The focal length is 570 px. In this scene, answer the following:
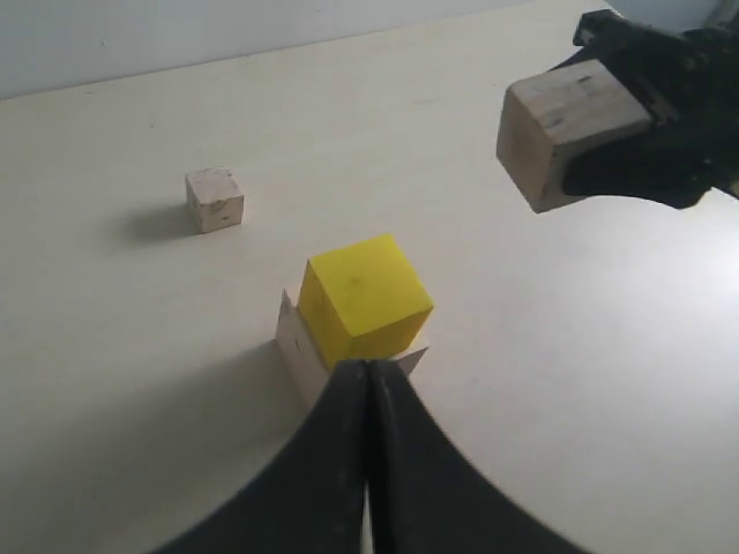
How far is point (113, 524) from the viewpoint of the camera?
370 millimetres

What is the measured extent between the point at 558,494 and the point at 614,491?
1.96 inches

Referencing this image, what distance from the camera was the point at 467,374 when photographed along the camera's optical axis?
488 mm

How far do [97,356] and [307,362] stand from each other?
163mm

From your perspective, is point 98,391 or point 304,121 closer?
point 98,391

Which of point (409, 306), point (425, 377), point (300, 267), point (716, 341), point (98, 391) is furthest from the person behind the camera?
point (716, 341)

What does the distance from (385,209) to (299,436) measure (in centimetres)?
50.2

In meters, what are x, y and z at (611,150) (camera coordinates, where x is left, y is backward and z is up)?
(-0.102, -0.239, 0.042)

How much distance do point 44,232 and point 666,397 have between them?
1.849ft

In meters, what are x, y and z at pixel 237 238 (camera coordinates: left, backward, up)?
(0.119, -0.522, 0.012)

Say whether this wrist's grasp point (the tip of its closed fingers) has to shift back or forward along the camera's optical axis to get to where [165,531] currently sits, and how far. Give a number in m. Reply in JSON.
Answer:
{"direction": "forward", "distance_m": 0.254}

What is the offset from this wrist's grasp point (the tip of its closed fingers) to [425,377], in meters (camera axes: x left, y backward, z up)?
(-0.047, -0.359, -0.075)

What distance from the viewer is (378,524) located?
0.292 ft

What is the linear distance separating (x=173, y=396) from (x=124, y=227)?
0.166m

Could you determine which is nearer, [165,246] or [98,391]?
[98,391]

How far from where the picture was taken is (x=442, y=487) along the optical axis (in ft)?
0.238

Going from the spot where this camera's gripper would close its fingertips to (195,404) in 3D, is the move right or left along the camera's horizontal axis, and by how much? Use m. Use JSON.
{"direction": "left", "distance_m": 0.129}

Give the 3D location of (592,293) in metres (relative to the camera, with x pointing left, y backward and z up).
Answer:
(-0.226, -0.573, -0.043)

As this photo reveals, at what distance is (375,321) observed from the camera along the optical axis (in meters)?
0.336

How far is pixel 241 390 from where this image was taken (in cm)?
43.9

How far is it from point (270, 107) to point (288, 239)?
18.5cm

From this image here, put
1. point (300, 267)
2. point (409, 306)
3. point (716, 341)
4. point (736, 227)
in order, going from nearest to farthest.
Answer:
point (409, 306), point (300, 267), point (716, 341), point (736, 227)

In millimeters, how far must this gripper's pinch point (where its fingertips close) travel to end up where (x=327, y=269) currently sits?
234

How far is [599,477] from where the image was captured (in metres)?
0.459

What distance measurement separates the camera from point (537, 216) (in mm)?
623

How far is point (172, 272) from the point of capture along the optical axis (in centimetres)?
48.7

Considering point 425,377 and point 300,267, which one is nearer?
point 425,377
